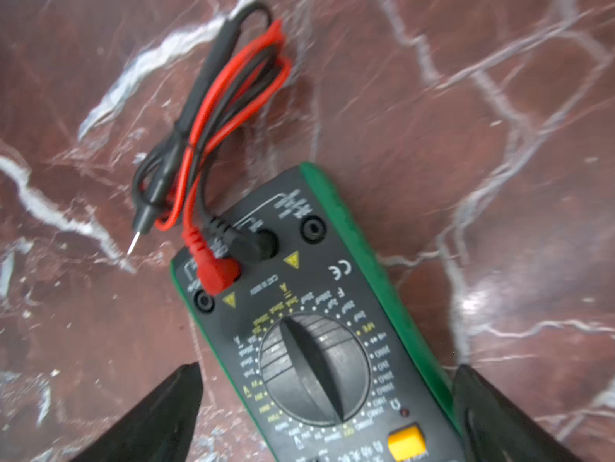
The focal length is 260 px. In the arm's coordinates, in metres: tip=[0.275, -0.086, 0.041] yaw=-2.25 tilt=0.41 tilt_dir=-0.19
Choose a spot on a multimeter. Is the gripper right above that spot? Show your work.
Multimeter: pixel (319, 322)
Going straight down, the gripper lands at: (324, 375)
Error right in the picture ≈ -0.003 m
Error up in the picture ≈ 0.018 m
Picture right, in the arm's axes = (cos(yaw), sin(yaw)) = (cos(-2.25), sin(-2.25)) = (-0.628, -0.778)
Picture up, in the arm's axes = (-sin(yaw), cos(yaw)) = (0.778, -0.628)
Move = error right * picture right + error up * picture up = -0.003 * (-0.628, -0.778) + 0.018 * (0.778, -0.628) = (0.016, -0.009) m
New position = tip + move = (0.275, -0.086) + (0.016, -0.009) = (0.291, -0.095) m
Distance to move = sqrt(0.016^2 + (-0.009)^2) = 0.018 m
Lined up (within 0.02 m)? 0.018 < 0.02, so yes
